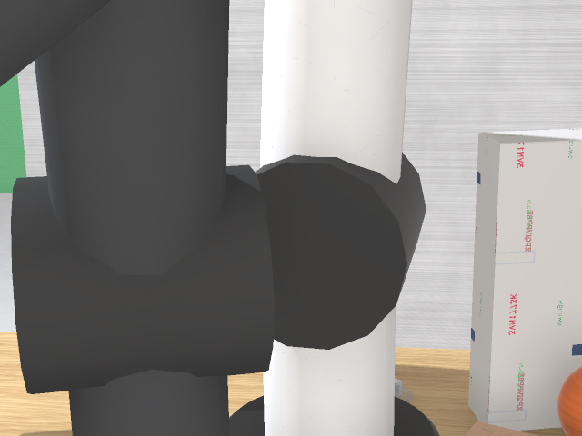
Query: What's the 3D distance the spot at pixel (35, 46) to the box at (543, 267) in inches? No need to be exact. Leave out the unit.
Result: 16
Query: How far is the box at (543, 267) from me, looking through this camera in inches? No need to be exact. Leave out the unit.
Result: 24
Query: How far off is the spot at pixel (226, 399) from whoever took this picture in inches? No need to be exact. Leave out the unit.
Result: 17
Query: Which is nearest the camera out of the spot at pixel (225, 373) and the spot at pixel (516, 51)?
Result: spot at pixel (225, 373)
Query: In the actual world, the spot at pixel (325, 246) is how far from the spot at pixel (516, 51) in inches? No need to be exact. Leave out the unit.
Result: 19
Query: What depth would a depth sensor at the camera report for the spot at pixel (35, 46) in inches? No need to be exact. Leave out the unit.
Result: 10
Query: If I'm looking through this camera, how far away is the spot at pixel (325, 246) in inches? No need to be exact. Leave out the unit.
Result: 19
